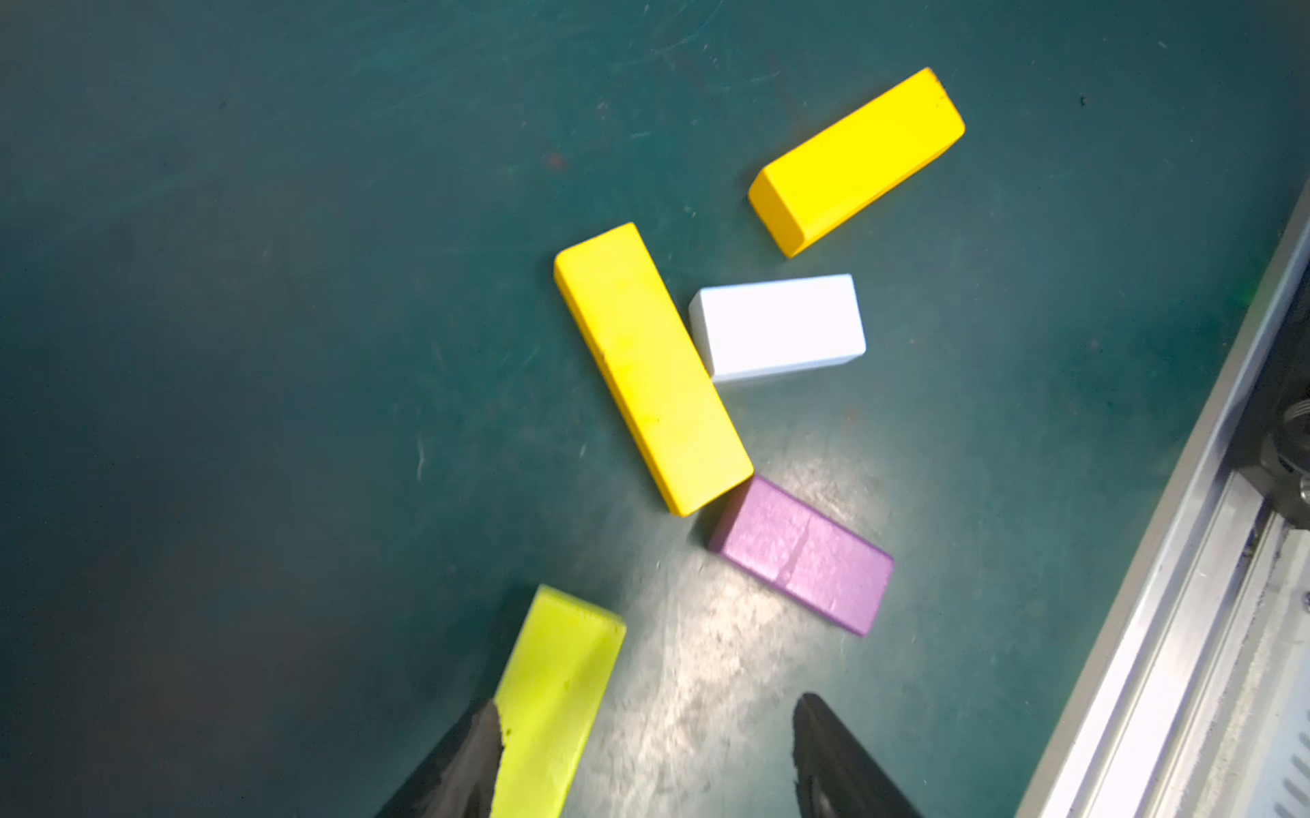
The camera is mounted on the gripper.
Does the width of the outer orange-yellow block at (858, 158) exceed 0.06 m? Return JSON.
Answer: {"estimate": false}
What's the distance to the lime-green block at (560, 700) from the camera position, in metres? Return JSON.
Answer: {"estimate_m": 0.131}
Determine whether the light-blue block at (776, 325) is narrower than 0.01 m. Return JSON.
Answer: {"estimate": false}
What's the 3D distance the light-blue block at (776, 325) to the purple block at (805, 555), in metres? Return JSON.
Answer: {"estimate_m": 0.074}
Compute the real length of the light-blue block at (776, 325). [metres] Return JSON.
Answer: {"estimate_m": 0.062}
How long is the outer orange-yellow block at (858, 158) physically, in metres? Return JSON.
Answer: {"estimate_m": 0.088}
